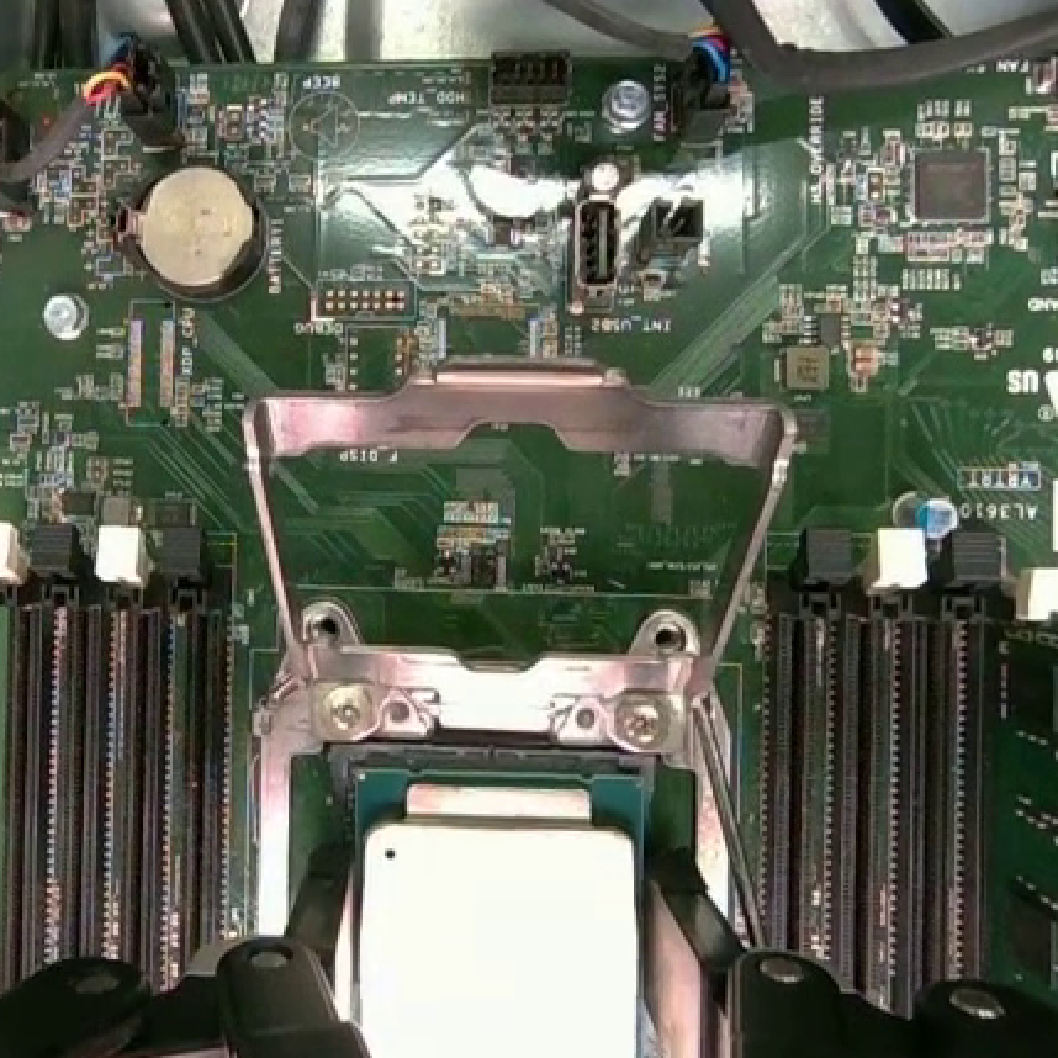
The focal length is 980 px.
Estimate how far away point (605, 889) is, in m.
0.148
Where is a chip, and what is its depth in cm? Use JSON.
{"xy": [948, 176], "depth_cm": 15.6}
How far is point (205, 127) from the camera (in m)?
0.167
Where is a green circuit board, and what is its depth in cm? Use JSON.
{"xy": [876, 282], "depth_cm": 15.6}
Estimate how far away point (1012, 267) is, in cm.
15.5
